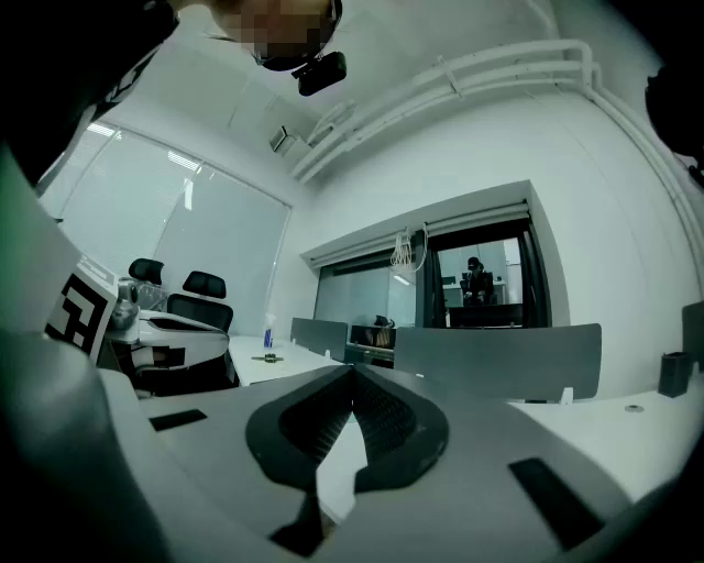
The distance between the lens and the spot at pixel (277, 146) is 5ft.
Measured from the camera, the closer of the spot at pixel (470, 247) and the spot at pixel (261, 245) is the spot at pixel (470, 247).
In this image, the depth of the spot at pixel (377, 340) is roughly 6ft.
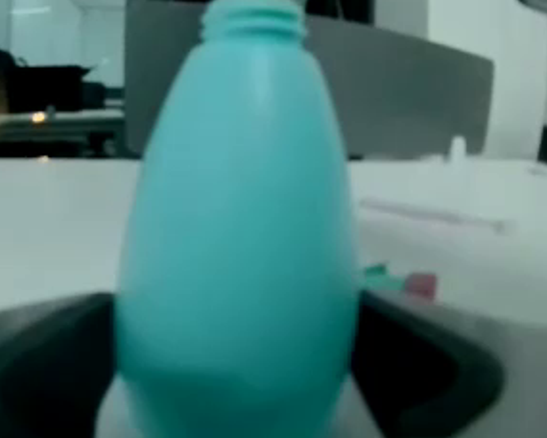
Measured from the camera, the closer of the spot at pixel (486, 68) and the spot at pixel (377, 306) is the spot at pixel (377, 306).
